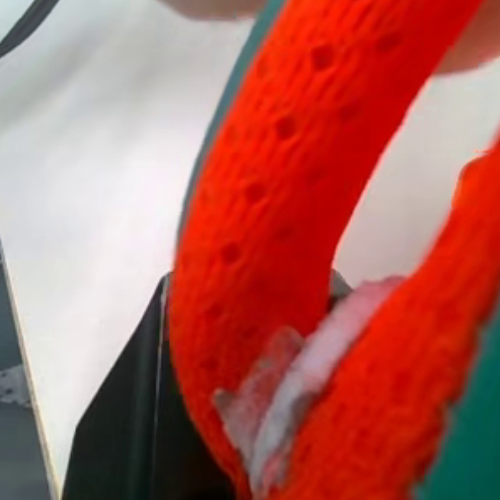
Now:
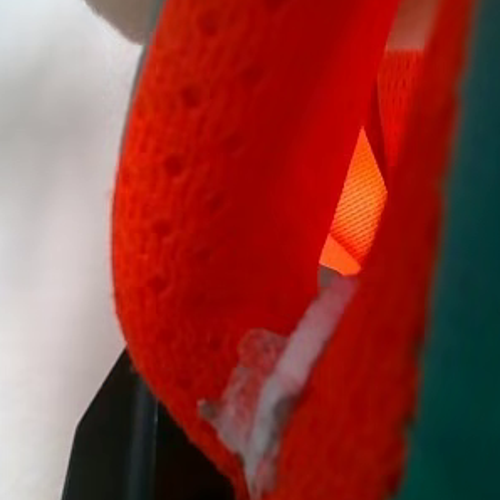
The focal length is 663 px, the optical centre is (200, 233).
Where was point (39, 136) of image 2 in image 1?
hidden
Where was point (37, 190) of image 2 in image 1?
hidden
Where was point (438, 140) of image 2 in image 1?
moved
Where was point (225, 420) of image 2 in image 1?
moved
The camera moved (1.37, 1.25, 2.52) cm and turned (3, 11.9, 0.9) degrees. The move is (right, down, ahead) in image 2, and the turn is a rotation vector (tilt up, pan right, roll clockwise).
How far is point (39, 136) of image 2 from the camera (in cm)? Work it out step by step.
In image 1: hidden, so can't triangulate
Depth ≈ 30.5 cm
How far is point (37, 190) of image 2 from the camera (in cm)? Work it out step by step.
In image 1: hidden, so can't triangulate
Depth ≈ 28.4 cm
